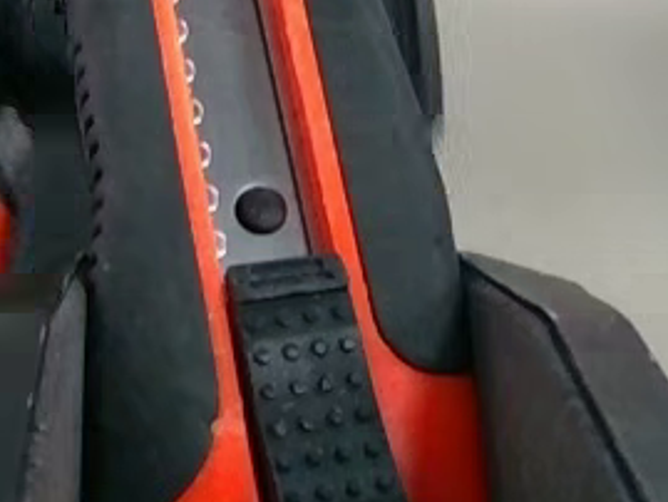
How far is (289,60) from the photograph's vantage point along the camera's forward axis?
0.105 meters

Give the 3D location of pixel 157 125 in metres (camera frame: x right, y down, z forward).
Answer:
(-0.018, -0.013, 0.099)

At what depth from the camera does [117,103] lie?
0.328 ft

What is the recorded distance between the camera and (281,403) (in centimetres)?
8.7

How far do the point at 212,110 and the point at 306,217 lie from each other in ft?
0.053

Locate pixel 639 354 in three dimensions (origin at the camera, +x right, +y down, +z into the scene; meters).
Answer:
(0.022, 0.008, 0.076)

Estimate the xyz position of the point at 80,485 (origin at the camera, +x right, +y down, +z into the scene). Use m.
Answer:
(-0.022, 0.020, 0.083)

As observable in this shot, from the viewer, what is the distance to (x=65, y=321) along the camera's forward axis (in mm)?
82

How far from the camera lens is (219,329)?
9.0cm

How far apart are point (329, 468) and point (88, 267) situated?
30 millimetres

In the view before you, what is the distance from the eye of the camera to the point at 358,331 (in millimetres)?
91

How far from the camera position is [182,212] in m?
0.094

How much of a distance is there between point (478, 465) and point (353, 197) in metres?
0.028

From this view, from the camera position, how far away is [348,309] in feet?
0.302

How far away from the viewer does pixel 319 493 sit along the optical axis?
0.084 m

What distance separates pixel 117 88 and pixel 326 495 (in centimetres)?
4.7
